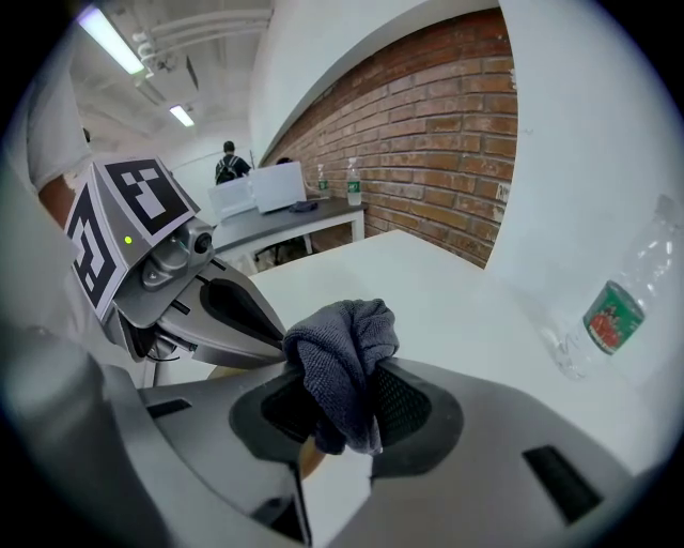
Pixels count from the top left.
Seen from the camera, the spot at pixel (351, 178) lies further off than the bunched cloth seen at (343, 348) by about 24 inches.
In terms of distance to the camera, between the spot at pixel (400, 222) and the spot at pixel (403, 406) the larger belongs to the spot at pixel (400, 222).
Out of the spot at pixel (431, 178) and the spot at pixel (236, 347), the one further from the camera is the spot at pixel (431, 178).
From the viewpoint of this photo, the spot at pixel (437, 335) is 7 inches away.
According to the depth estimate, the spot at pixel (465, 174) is 14 inches from the camera.
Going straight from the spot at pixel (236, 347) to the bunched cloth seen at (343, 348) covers 3 inches.
